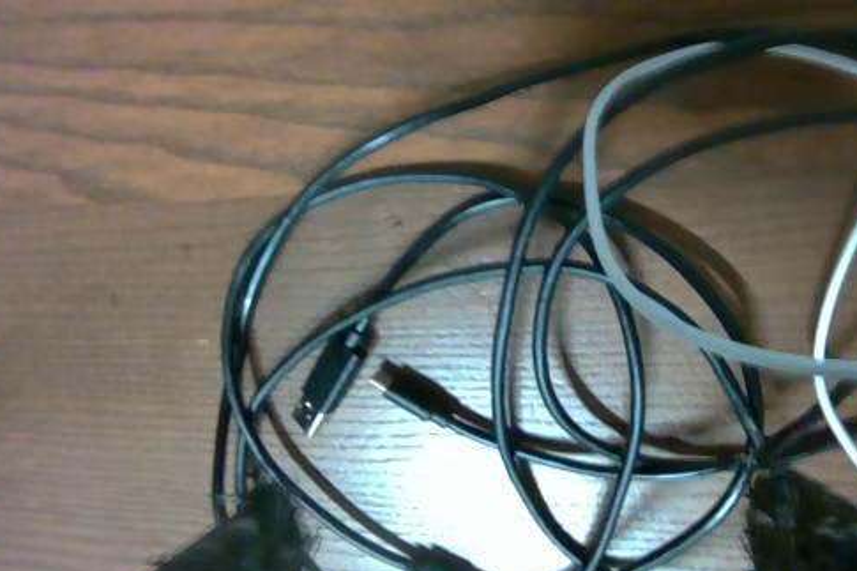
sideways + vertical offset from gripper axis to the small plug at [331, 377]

Left by 6.3 centimeters and down by 3.2 centimeters

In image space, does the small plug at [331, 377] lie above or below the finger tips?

Above

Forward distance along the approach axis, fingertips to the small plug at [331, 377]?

10.2 centimeters

